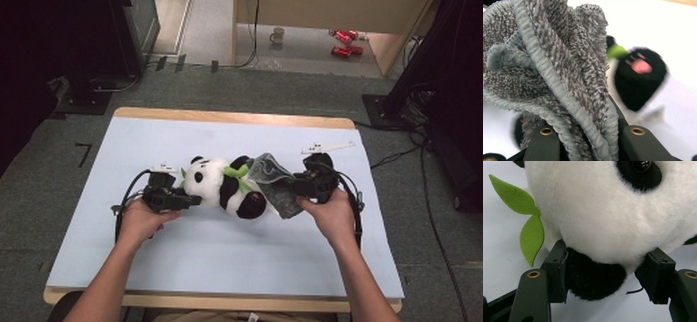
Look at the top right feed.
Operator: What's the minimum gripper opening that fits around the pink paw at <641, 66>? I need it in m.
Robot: 0.012 meters
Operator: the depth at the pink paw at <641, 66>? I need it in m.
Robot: 0.163 meters
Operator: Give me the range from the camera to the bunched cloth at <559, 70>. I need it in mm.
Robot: 75 millimeters
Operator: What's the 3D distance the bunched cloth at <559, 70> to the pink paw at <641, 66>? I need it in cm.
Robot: 11.6 centimeters
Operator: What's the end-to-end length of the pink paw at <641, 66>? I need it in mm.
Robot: 18 millimeters
